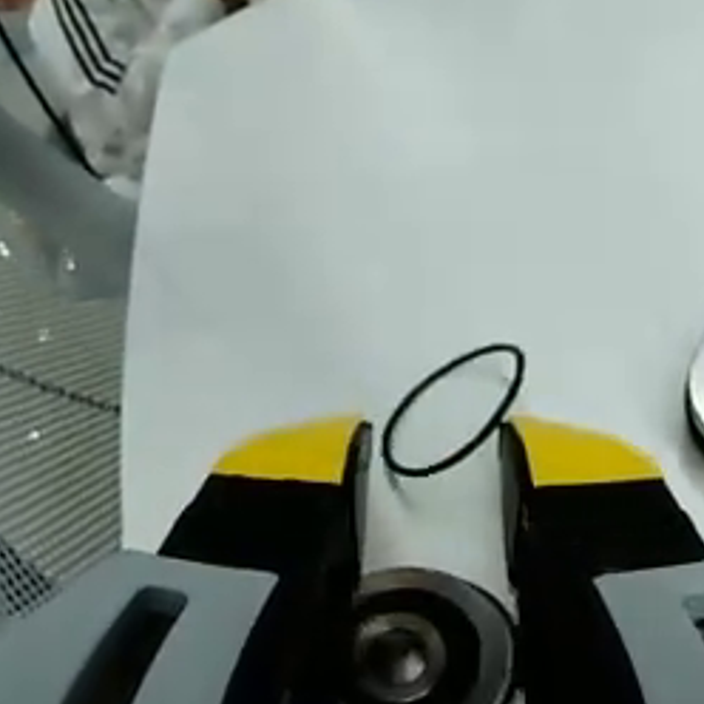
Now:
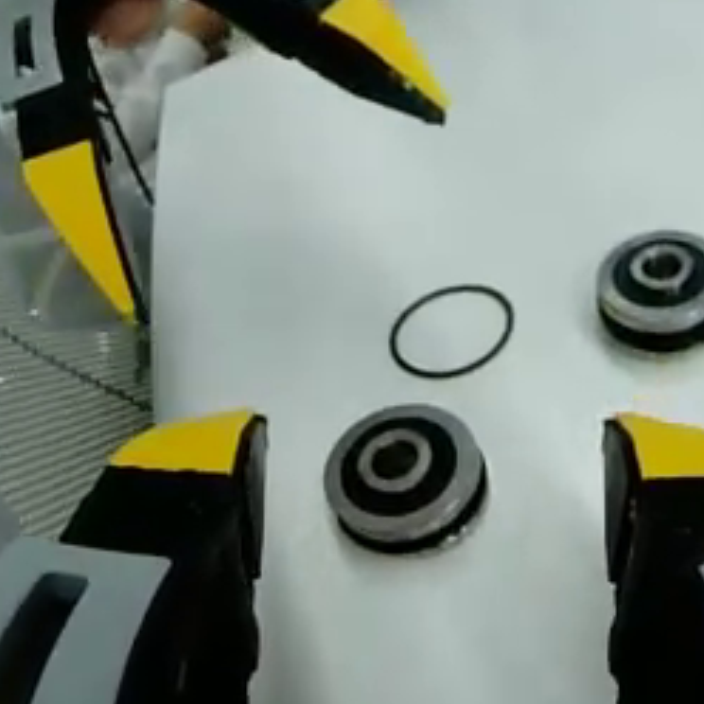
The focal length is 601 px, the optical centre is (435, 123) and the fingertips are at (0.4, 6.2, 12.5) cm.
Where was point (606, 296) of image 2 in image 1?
[696, 398]
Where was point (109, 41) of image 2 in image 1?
out of view
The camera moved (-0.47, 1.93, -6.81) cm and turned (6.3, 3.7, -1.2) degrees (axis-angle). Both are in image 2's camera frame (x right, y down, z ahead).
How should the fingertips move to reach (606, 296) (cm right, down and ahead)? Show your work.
Match in image 1: (696, 398)
Lens distortion: too large to triangulate
Depth ≈ 17.2 cm
Right of the camera ≈ 5.2 cm
Down from the camera ≈ 5.3 cm
From the fingertips = (right, down, depth) - fingertips = (5.2, 5.3, 17.2) - (0.4, 6.2, 12.5) = (4.8, -0.9, 4.7) cm
If I closed now, would that point be between the fingertips? no
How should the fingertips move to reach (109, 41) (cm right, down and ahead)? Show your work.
Match in image 1: out of view, so can't triangulate
Depth ≈ 22.0 cm
Right of the camera ≈ -13.5 cm
Down from the camera ≈ -3.4 cm
From the fingertips = (right, down, depth) - fingertips = (-13.5, -3.4, 22.0) - (0.4, 6.2, 12.5) = (-13.9, -9.6, 9.5) cm
If I closed now, would that point be between the fingertips? no
